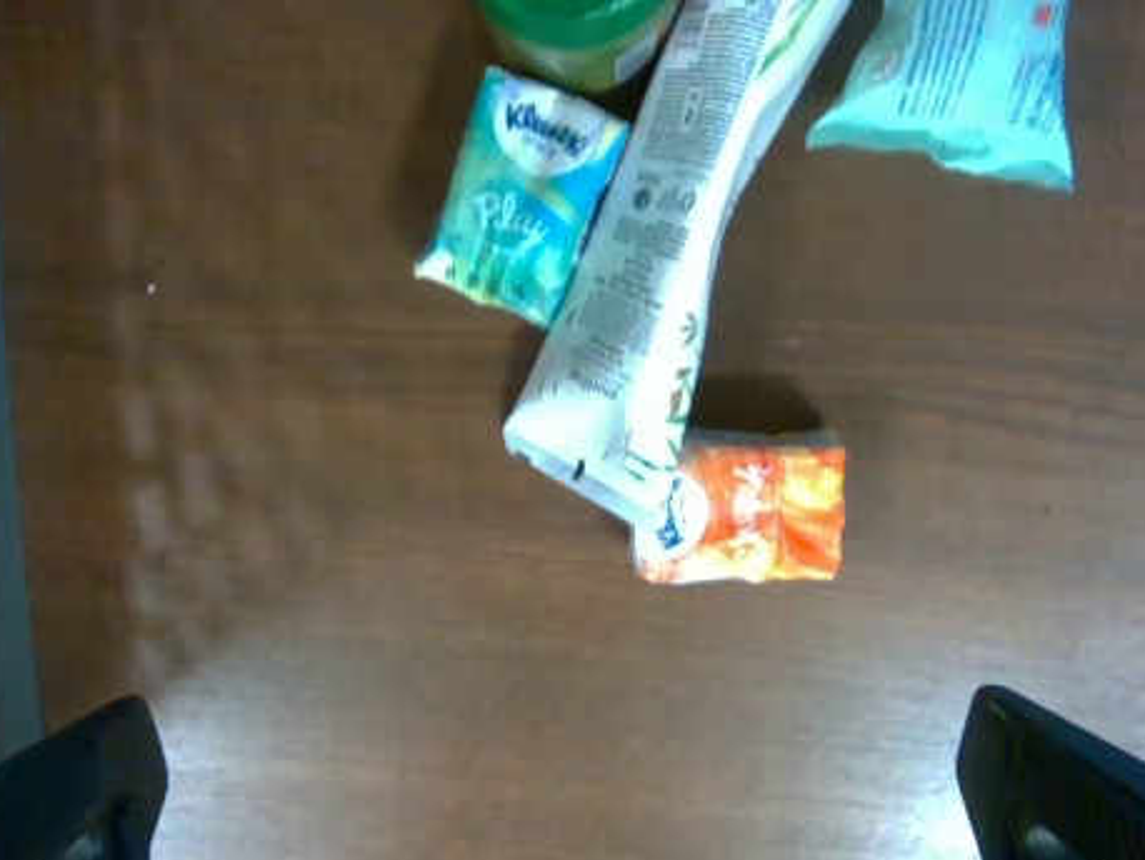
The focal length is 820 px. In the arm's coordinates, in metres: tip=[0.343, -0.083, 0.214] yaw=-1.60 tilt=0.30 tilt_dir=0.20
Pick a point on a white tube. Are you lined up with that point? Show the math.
White tube: at (596, 426)
Going straight down, the gripper lands at: (603, 461)
Offset right in the picture ≈ -0.003 m
Offset up in the picture ≈ 0.012 m
Picture right, in the arm's axes = (cos(yaw), sin(yaw)) = (cos(-1.60), sin(-1.60)) = (-0.029, -1.000)
Picture up, in the arm's axes = (-sin(yaw), cos(yaw)) = (1.000, -0.029)
Move = offset right * picture right + offset up * picture up = -0.003 * (-0.029, -1.000) + 0.012 * (1.000, -0.029) = (0.012, 0.003) m
New position = tip + move = (0.343, -0.083) + (0.012, 0.003) = (0.355, -0.080) m
Distance to move = sqrt(0.012^2 + 0.003^2) = 0.012 m
Lined up (within 0.02 m)? 0.012 < 0.02, so yes
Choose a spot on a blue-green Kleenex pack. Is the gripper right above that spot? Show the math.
Blue-green Kleenex pack: at (546, 141)
Going straight down, the gripper lands at: (603, 461)
Offset right in the picture ≈ -0.021 m
Offset up in the picture ≈ 0.105 m
Picture right, in the arm's axes = (cos(yaw), sin(yaw)) = (cos(-1.60), sin(-1.60)) = (-0.029, -1.000)
Picture up, in the arm's axes = (-sin(yaw), cos(yaw)) = (1.000, -0.029)
Move = offset right * picture right + offset up * picture up = -0.021 * (-0.029, -1.000) + 0.105 * (1.000, -0.029) = (0.106, 0.018) m
New position = tip + move = (0.343, -0.083) + (0.106, 0.018) = (0.449, -0.065) m
Distance to move = sqrt(0.106^2 + 0.018^2) = 0.108 m
Lined up (within 0.02 m)? 0.108 >= 0.02, so no
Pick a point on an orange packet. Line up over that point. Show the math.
Orange packet: at (751, 513)
Going straight down, the gripper lands at: (603, 461)
Offset right in the picture ≈ 0.053 m
Offset up in the picture ≈ -0.019 m
Picture right, in the arm's axes = (cos(yaw), sin(yaw)) = (cos(-1.60), sin(-1.60)) = (-0.029, -1.000)
Picture up, in the arm's axes = (-sin(yaw), cos(yaw)) = (1.000, -0.029)
Move = offset right * picture right + offset up * picture up = 0.053 * (-0.029, -1.000) + (-0.019) * (1.000, -0.029) = (-0.021, -0.052) m
New position = tip + move = (0.343, -0.083) + (-0.021, -0.052) = (0.322, -0.135) m
Distance to move = sqrt((-0.021)^2 + (-0.052)^2) = 0.056 m
Lined up already (within 0.02 m)? 0.056 >= 0.02, so no
